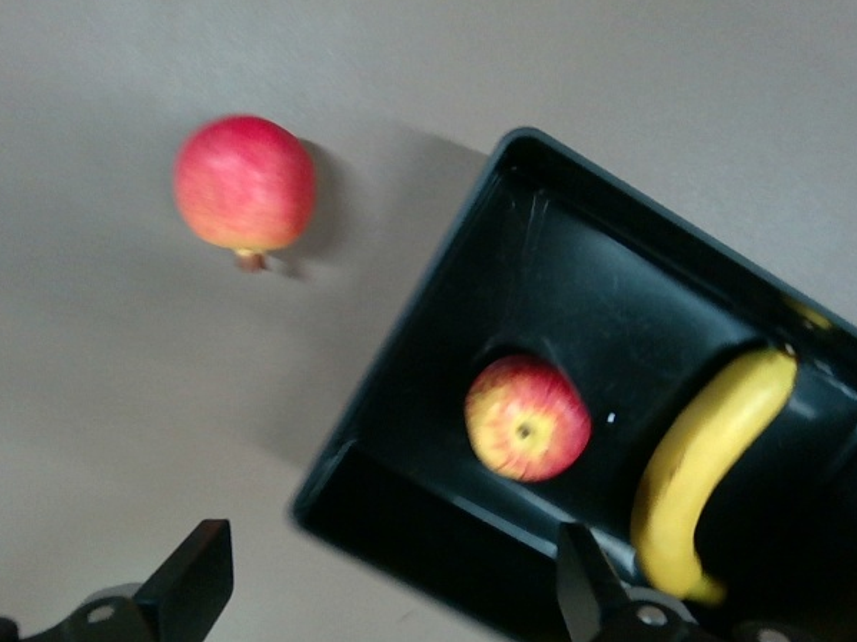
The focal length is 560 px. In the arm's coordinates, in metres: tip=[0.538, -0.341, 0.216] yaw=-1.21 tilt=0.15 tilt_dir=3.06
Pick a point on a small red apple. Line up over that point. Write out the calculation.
Small red apple: pixel (528, 418)
Going straight down, the gripper lands at: (435, 360)
Gap right in the image ≈ 0.056 m
Gap up in the image ≈ -0.016 m
Image right, in the arm's axes = (cos(yaw), sin(yaw)) = (cos(-1.21), sin(-1.21)) = (0.353, -0.936)
Image up, in the arm's axes = (-sin(yaw), cos(yaw)) = (0.936, 0.353)
Move = gap right × image right + gap up × image up = 0.056 × (0.353, -0.936) + (-0.016) × (0.936, 0.353) = (0.005, -0.058) m
Target = tip + move = (0.538, -0.341) + (0.005, -0.058) = (0.543, -0.399) m
Distance to move = √(0.005² + (-0.058)²) = 0.058 m
Lined up before moving (within 0.02 m)? 0.058 ≥ 0.02, so no
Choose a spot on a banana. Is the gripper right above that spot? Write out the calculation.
Banana: pixel (737, 403)
Going straight down, the gripper lands at: (435, 360)
Gap right in the image ≈ 0.185 m
Gap up in the image ≈ -0.017 m
Image right, in the arm's axes = (cos(yaw), sin(yaw)) = (cos(-1.21), sin(-1.21)) = (0.353, -0.936)
Image up, in the arm's axes = (-sin(yaw), cos(yaw)) = (0.936, 0.353)
Move = gap right × image right + gap up × image up = 0.185 × (0.353, -0.936) + (-0.017) × (0.936, 0.353) = (0.049, -0.179) m
Target = tip + move = (0.538, -0.341) + (0.049, -0.179) = (0.587, -0.520) m
Distance to move = √(0.049² + (-0.179)²) = 0.186 m
Lined up (within 0.02 m)? 0.186 ≥ 0.02, so no
